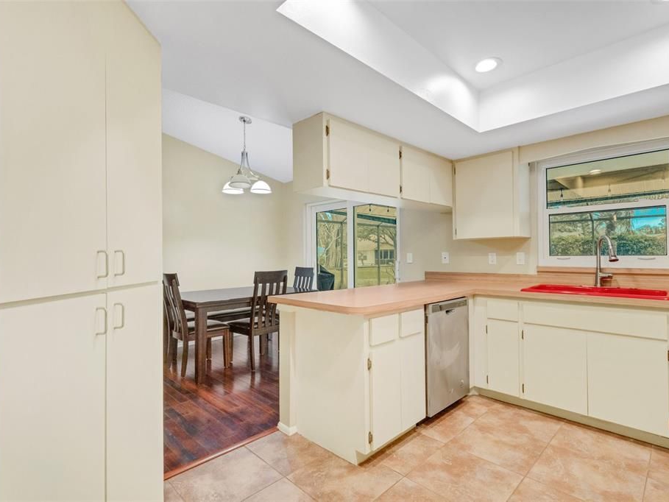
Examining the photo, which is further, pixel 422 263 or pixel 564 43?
pixel 422 263

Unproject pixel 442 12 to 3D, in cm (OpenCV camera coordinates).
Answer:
(55, -121, 176)

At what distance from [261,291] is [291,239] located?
2.11 meters

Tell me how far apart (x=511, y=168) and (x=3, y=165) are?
3.17 metres

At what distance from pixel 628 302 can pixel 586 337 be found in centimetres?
33

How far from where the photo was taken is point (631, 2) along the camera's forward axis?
171 centimetres

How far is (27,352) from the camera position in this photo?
0.97 metres

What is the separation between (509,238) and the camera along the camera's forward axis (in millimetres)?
3068

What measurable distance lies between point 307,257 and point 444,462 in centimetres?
381

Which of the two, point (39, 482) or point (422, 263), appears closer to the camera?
point (39, 482)

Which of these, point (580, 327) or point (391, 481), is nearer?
point (391, 481)

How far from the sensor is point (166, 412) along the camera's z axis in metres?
2.53

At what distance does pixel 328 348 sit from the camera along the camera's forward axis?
2023mm

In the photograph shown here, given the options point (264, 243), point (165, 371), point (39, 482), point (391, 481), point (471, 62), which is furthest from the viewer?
point (264, 243)

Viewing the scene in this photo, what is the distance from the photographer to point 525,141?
2792 millimetres

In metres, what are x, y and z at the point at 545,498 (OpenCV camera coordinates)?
(0.98, 1.15, 1.61)

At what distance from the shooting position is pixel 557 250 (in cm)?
294

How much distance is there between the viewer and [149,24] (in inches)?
54.5

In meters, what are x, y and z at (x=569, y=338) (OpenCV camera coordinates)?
(1.57, 0.58, 2.32)

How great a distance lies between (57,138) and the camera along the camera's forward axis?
3.40 ft

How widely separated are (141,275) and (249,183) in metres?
2.58

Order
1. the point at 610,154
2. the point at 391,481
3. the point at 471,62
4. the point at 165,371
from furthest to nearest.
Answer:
1. the point at 165,371
2. the point at 610,154
3. the point at 471,62
4. the point at 391,481

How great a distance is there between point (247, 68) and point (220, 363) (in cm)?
302
